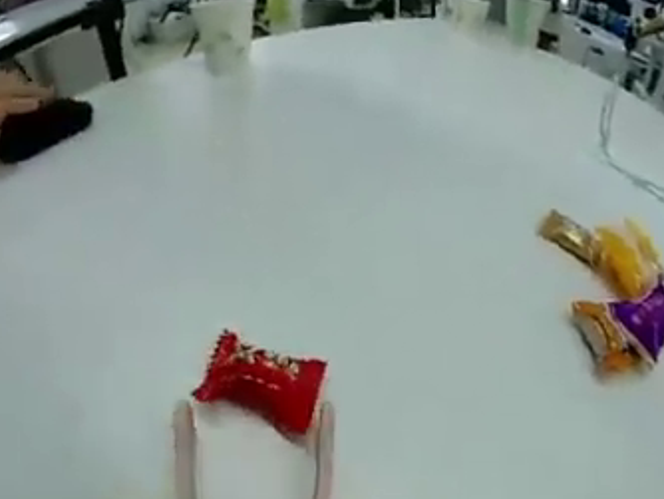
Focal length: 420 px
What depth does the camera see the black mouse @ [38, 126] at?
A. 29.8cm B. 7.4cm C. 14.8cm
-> A. 29.8cm
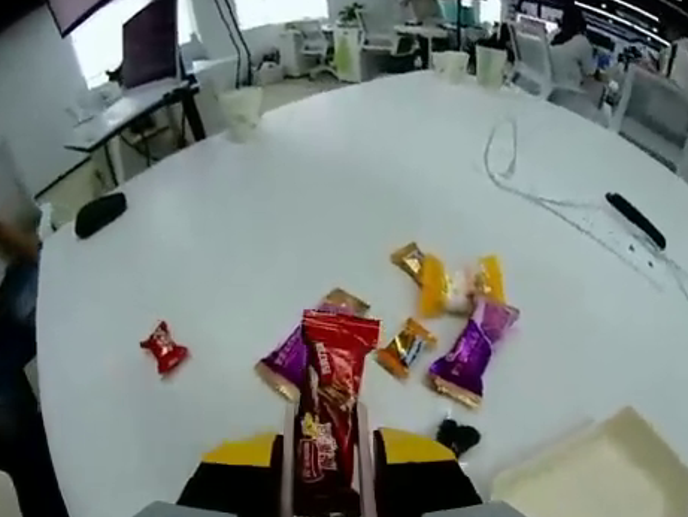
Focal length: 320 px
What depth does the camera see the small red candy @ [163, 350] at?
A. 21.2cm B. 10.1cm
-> A. 21.2cm
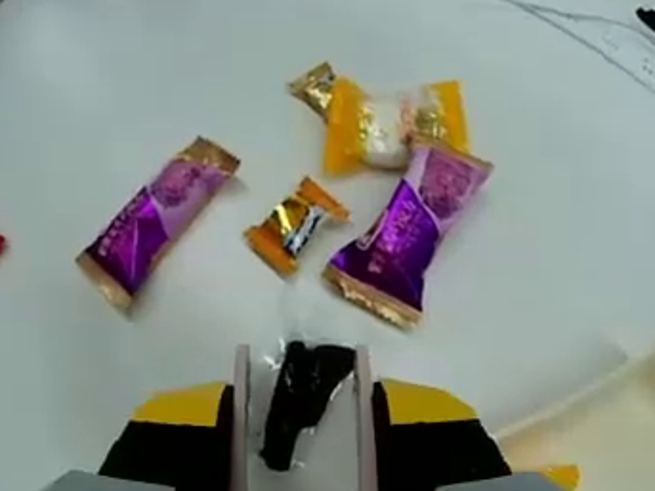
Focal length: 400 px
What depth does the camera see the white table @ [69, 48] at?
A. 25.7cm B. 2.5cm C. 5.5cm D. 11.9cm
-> A. 25.7cm
